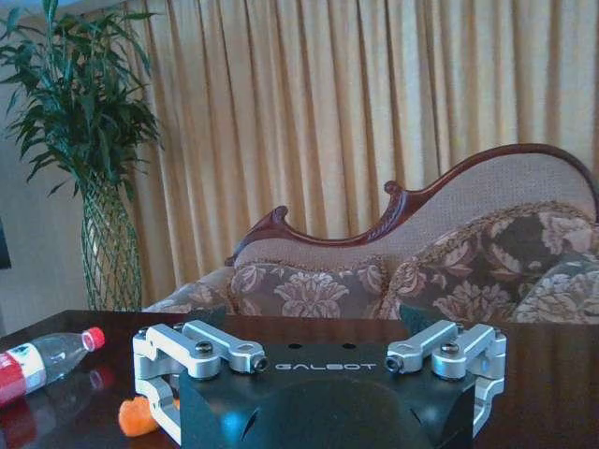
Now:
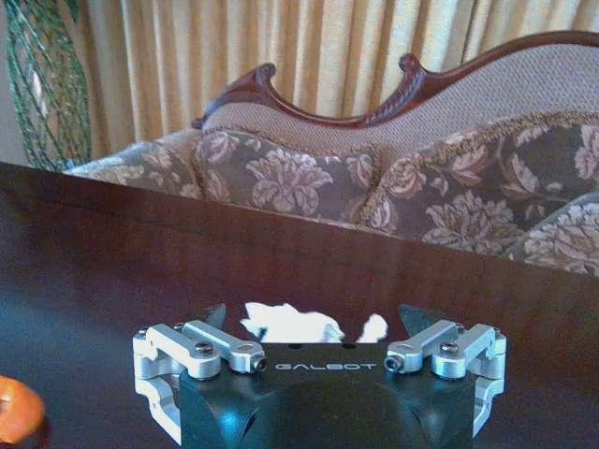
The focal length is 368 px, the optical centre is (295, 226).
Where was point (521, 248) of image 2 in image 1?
[516, 321]
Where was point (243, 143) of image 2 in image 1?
[269, 272]
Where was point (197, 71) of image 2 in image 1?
[224, 219]
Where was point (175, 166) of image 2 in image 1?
[216, 299]
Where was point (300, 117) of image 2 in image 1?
[314, 243]
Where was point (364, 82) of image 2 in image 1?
[363, 205]
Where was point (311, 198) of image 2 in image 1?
[333, 310]
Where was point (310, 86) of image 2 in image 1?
[319, 216]
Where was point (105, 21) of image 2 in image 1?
[149, 194]
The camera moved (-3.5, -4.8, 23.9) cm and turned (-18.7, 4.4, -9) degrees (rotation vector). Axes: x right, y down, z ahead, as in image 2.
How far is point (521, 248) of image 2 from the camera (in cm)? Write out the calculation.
Same point in image 1: (516, 321)
Lens distortion: small
With the camera's turn undone = (516, 321) rotated by (18.7, -4.4, 9) degrees = (464, 226)
Shift in x = 464 - 521 = -57 px
Pixels from centre = 464 - 295 = 169 px
Depth = (focal length · move right - pixels from centre · move ahead) / shift = (368 · (-3.5) - 169 · 23.9) / (-57) = (-1288 - 4039.1) / (-57) = -5327.1 / (-57) = 93.5 cm
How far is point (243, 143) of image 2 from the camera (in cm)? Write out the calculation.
Same point in image 1: (269, 272)
Lens distortion: small
With the camera's turn undone = (269, 272) rotated by (18.7, -4.4, 9) degrees = (242, 144)
Shift in x = 242 - 243 = -1 px, too small to triangulate
Depth ≈ 137.3 cm
